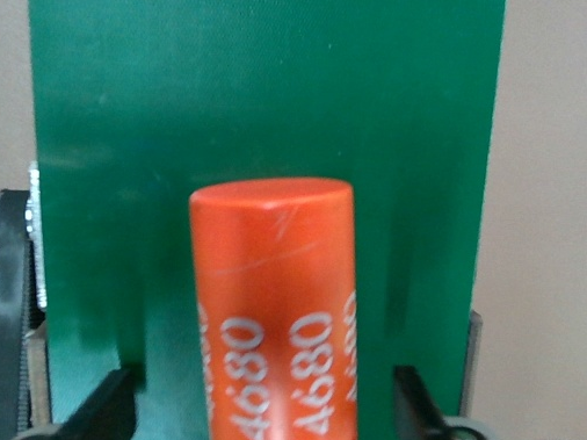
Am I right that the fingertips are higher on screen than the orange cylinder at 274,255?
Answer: No
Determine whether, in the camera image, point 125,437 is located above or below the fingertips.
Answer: Below
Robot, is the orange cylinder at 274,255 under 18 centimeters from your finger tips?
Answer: Yes
